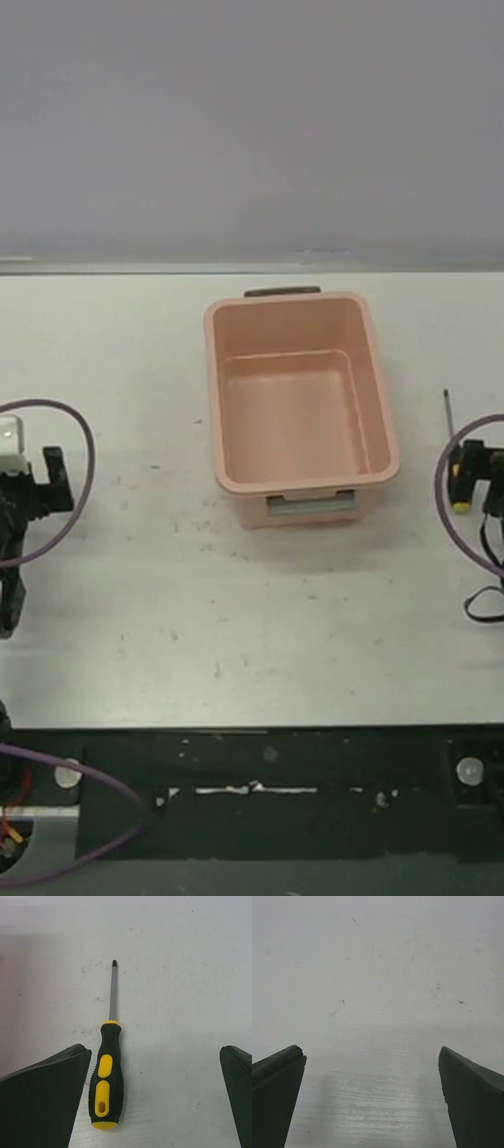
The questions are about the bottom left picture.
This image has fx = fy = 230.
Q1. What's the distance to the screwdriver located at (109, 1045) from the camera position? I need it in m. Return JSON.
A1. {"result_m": 0.225}

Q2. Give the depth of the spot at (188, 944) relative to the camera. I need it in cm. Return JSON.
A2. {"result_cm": 31.1}

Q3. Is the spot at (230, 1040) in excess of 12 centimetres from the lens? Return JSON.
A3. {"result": true}

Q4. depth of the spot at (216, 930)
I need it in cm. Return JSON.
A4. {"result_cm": 32.2}

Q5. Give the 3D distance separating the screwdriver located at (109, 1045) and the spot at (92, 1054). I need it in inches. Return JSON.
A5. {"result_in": 1.1}

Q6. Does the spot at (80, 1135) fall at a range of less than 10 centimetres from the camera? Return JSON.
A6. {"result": false}

